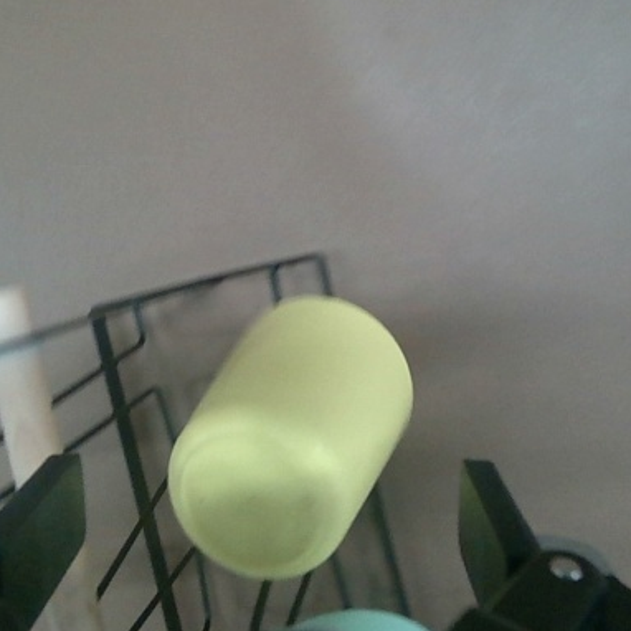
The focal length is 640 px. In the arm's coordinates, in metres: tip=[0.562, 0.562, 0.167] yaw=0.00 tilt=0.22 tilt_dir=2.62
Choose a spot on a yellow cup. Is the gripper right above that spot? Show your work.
Yellow cup: at (294, 428)
Where the gripper would land: (281, 467)
Error right in the image: about 0.004 m
Error up in the image: about 0.010 m
Image right, in the arm's axes = (cos(yaw), sin(yaw)) = (cos(0.00), sin(0.00)) = (1.000, 0.000)
Image up, in the arm's axes = (-sin(yaw), cos(yaw)) = (0.000, 1.000)
Move = error right * image right + error up * image up = 0.004 * (1.000, 0.000) + 0.010 * (0.000, 1.000) = (0.004, 0.010) m
Target = tip + move = (0.562, 0.562) + (0.004, 0.010) = (0.566, 0.572) m
Length of the move = sqrt(0.004^2 + 0.010^2) = 0.011 m
Lined up (within 0.02 m)? 0.011 < 0.02, so yes
